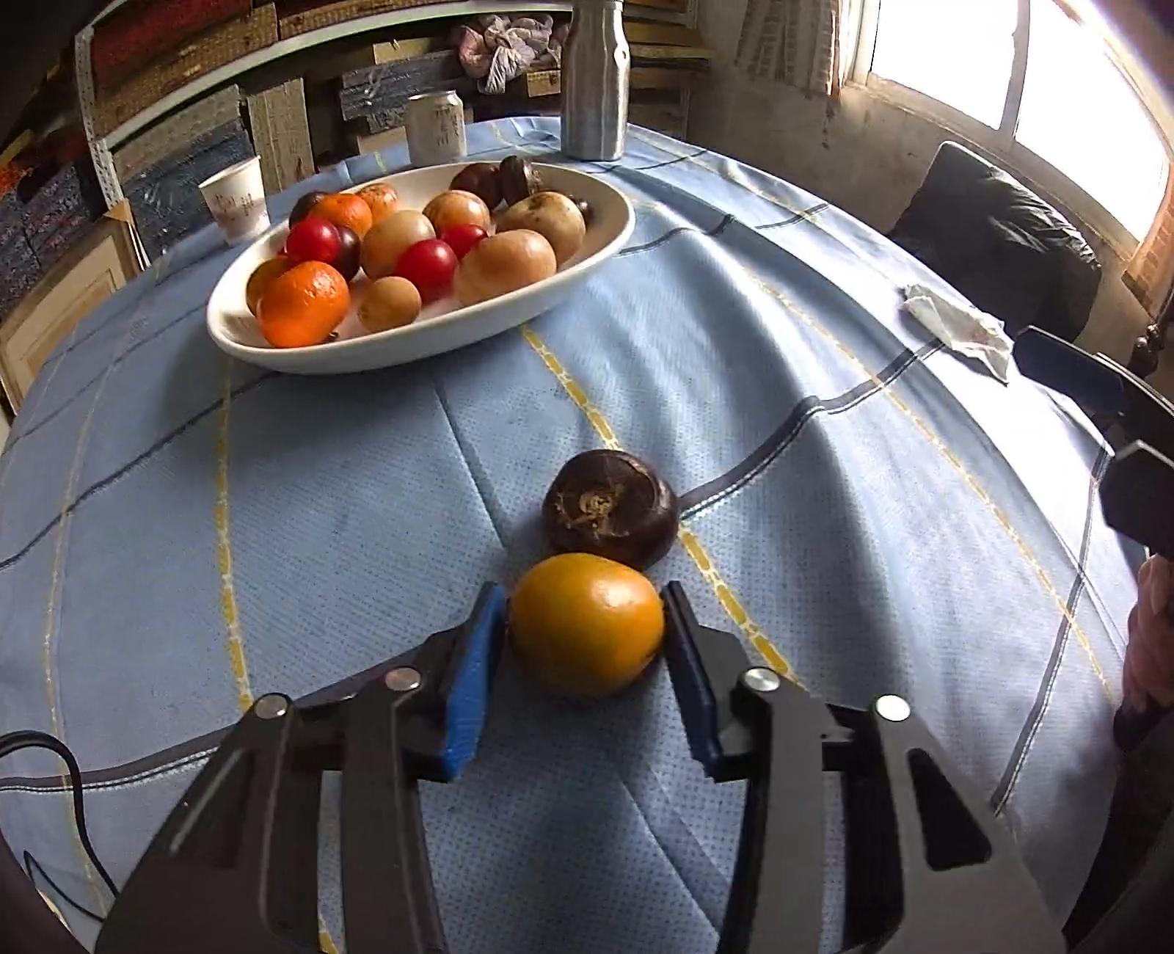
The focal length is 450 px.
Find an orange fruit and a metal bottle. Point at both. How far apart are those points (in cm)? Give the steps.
Orange fruit: at (585, 617), depth ≈ 9.4 cm
Metal bottle: at (593, 137), depth ≈ 36.6 cm
Difference in the image plane ≈ 38.6 cm
Depth difference = 36.6 - 9.4 = 27.2 cm
Distance = √(difference in the image plane² + depth difference²) = √(38.6² + 27.2²) = 47.2 cm
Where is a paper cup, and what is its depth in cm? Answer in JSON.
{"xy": [242, 203], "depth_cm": 28.2}
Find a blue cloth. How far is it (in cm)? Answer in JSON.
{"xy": [218, 531], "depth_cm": 13.6}
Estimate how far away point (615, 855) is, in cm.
8.5
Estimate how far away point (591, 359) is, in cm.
19.1
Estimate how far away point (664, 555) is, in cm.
12.8
